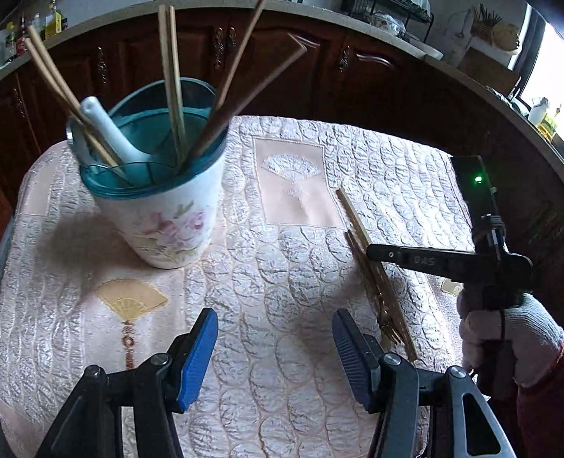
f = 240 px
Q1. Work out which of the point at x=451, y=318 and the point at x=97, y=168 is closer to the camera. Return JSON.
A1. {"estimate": "point at x=97, y=168"}

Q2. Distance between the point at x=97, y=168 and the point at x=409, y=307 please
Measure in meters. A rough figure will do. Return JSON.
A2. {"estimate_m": 0.33}

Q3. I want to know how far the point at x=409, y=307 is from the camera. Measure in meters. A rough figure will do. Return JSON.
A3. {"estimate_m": 0.23}

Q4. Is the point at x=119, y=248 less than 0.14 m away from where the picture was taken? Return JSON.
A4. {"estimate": false}

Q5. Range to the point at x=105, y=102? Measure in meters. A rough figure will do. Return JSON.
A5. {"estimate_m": 0.58}

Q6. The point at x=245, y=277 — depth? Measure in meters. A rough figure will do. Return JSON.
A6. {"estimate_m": 0.22}

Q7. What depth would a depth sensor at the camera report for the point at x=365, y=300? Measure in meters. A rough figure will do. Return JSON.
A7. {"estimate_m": 0.23}

